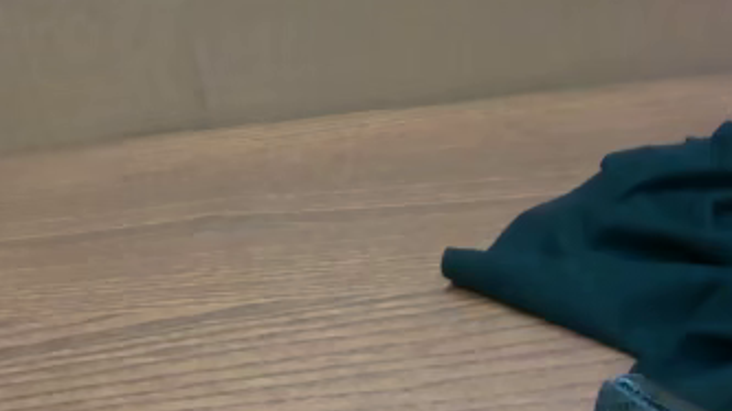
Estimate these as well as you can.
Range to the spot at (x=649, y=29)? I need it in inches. Approximately 24.8 in.
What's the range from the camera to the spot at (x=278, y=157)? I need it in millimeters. Approximately 572 mm.
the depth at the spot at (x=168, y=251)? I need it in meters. Approximately 0.465 m.
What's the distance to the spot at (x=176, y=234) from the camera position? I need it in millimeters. Approximately 483 mm.
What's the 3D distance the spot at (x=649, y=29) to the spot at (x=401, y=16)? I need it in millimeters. Approximately 209 mm.
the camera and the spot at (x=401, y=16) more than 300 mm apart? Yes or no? Yes.
